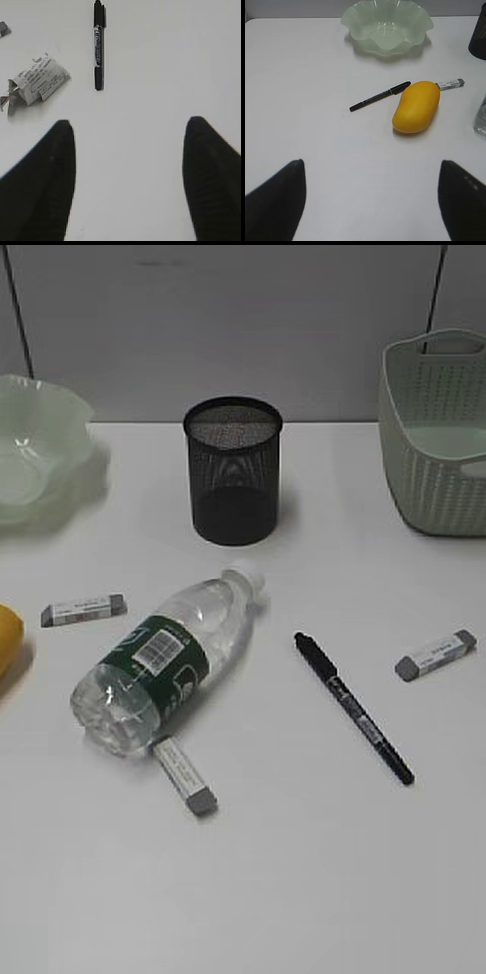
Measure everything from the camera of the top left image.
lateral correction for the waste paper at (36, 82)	left
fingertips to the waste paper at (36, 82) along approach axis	240 millimetres
